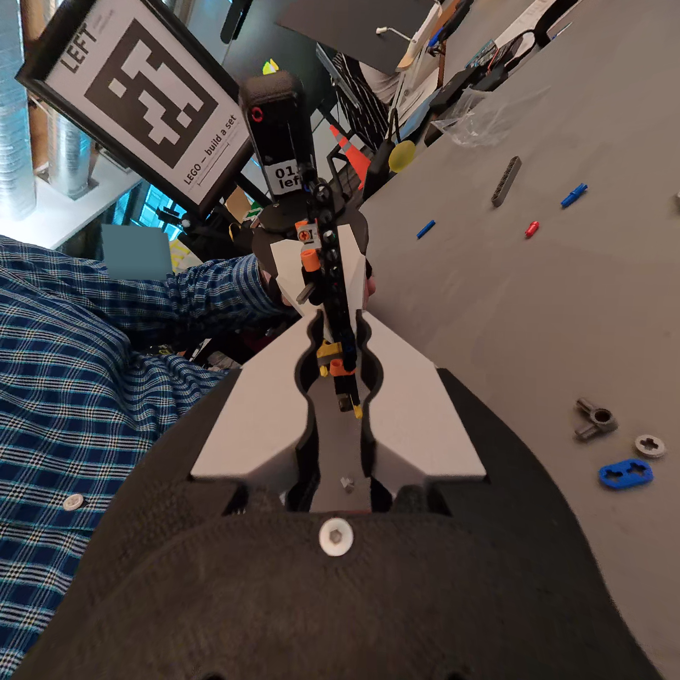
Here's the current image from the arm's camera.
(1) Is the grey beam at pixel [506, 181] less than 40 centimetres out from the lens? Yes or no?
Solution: Yes.
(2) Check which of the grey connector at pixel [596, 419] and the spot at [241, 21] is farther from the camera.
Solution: spot at [241, 21]
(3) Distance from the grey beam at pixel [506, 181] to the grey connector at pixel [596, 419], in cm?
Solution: 22.4
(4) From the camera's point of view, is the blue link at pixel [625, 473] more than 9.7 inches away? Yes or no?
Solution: No.
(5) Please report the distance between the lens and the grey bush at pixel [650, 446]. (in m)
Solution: 0.108
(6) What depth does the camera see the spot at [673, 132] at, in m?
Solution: 0.172
